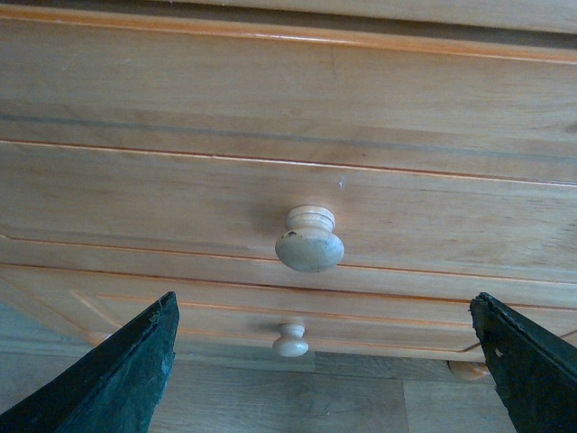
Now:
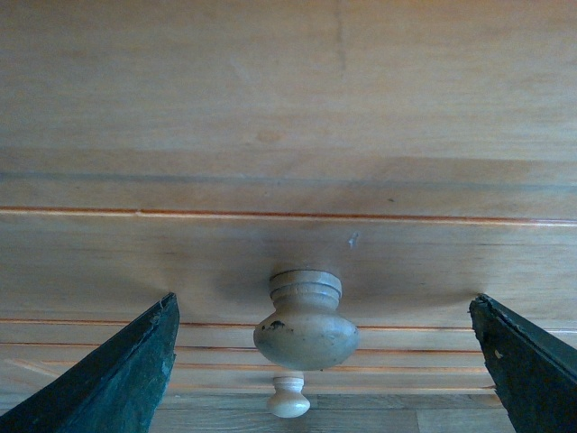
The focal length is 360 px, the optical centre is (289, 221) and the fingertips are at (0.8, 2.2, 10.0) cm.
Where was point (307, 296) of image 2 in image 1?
[311, 221]
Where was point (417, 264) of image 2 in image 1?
[384, 204]
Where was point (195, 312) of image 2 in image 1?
[230, 243]
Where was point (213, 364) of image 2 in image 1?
[233, 306]
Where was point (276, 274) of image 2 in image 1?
[291, 208]
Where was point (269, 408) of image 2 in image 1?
[275, 348]
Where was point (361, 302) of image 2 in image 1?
[348, 238]
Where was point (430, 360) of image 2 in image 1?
[407, 309]
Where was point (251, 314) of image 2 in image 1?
[270, 246]
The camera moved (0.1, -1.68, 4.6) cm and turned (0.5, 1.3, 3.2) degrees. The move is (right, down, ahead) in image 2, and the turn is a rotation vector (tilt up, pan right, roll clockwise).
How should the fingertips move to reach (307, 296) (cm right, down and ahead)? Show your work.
Same point in image 1: (311, 221)
Lens distortion: small
Without the rotation = (311, 221) rotated by (-0.5, -1.3, -3.2) degrees = (303, 223)
Disparity in y = 223 - 296 = -73 px
Pixels from centre = 223 - 221 = 2 px
Depth = (focal length * move down - pixels from centre * move ahead) / disparity = (360 * (-1.68) - 2 * 4.6) / (-73) = (-604.8 - 9.2) / (-73) = -614 / (-73) = 8.4 cm
Right of the camera = (x - centre x) * depth / focal length = (307 - 289) * 8.4 / 360 = 0.4 cm
Down from the camera = (y - centre y) * depth / focal length = (296 - 221) * 8.4 / 360 = 1.8 cm
Offset = (right, down, depth) - fingertips = (0.4, 1.8, 8.4) - (0.8, 2.2, 10.0) = (-0.4, -0.4, -1.6) cm
Between the fingers? maybe
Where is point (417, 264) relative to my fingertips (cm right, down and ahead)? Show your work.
Same point in image 1: (384, 204)
Lens distortion: small
Without the rotation = (384, 204) rotated by (-0.5, -1.3, -3.2) degrees = (374, 202)
Disparity in y = 202 - 264 = -62 px
Pixels from centre = 202 - 221 = -19 px
Depth = (focal length * move down - pixels from centre * move ahead) / disparity = (360 * (-1.68) - (-19) * 4.6) / (-62) = (-604.8 - (-87.4)) / (-62) = -517.4 / (-62) = 8.3 cm
Right of the camera = (x - centre x) * depth / focal length = (417 - 289) * 8.3 / 360 = 3.0 cm
Down from the camera = (y - centre y) * depth / focal length = (264 - 221) * 8.3 / 360 = 1.0 cm
Offset = (right, down, depth) - fingertips = (3.0, 1.0, 8.3) - (0.8, 2.2, 10.0) = (2.2, -1.2, -1.7) cm
Between the fingers? no
